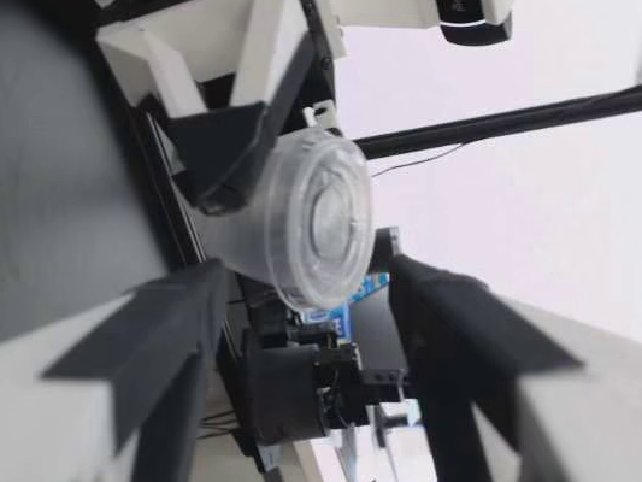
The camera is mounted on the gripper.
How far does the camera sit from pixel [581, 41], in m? 1.116 m
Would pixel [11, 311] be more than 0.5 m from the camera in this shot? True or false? false
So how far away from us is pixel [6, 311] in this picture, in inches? 15.0 in
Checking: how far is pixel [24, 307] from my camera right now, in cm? 39.8 cm
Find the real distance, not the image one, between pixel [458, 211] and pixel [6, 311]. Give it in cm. 121.8 cm
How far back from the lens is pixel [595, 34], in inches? 43.7 in
